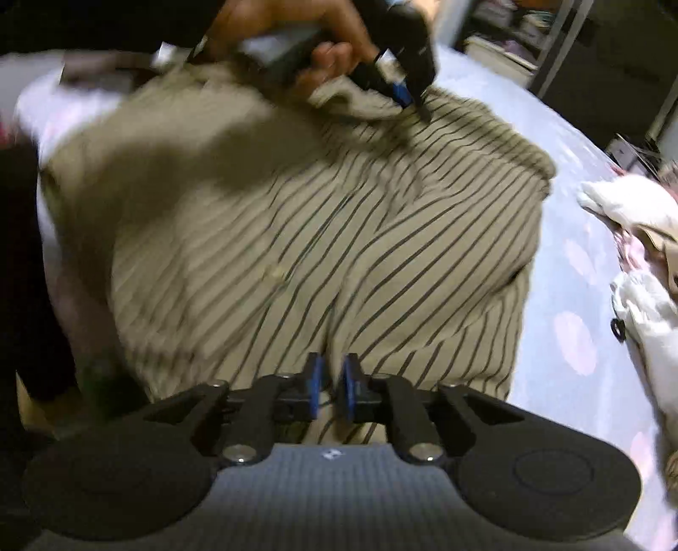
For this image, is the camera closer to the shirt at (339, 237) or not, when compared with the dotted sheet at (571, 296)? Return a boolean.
True
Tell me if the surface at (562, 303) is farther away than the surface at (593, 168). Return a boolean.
False
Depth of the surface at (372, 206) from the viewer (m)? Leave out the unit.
0.255
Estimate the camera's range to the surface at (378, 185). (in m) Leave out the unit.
0.274
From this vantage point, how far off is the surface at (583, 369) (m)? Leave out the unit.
0.217
